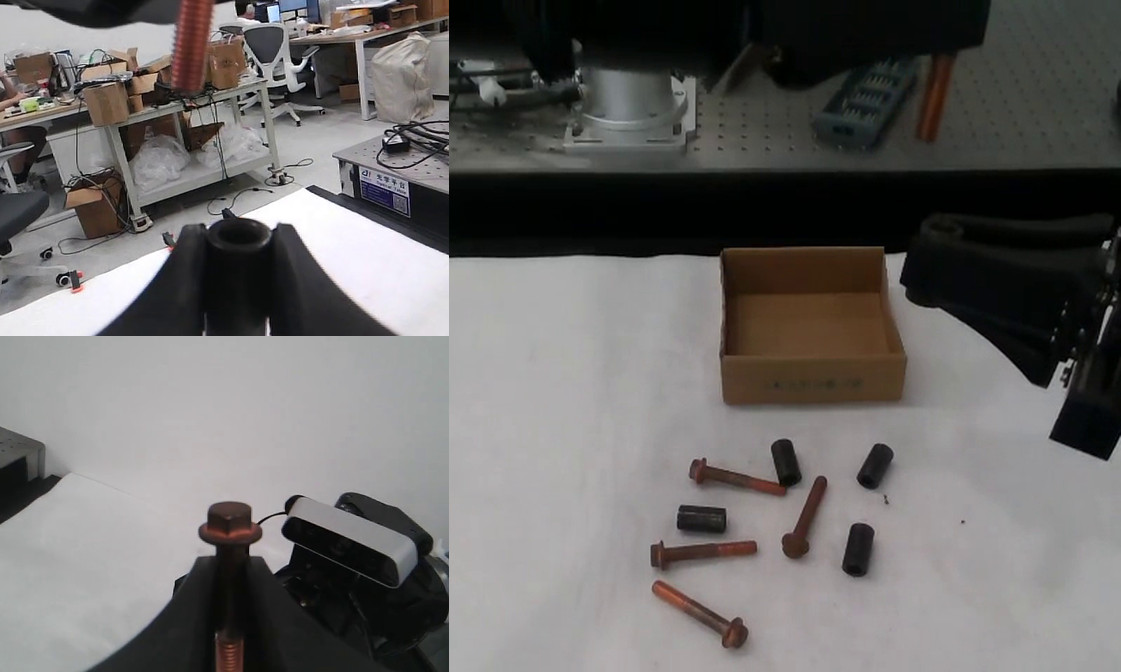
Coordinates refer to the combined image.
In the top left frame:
Which is farther away in this picture, the spot at pixel (178, 213) or the black sleeve at (235, 296)? The spot at pixel (178, 213).
Compute the norm of the vector from the spot at pixel (418, 57) to the black sleeve at (235, 296). 3.50 metres.
I want to know how far the spot at pixel (287, 60) is from the camera. 3.67 metres.
Distance of the spot at pixel (3, 125) from camera < 5.8 metres? Yes.
Estimate depth: the spot at pixel (15, 114). 2.69 metres.
Please compute the straight-line distance between the spot at pixel (287, 60) and the spot at pixel (178, 213). 1.86 metres.
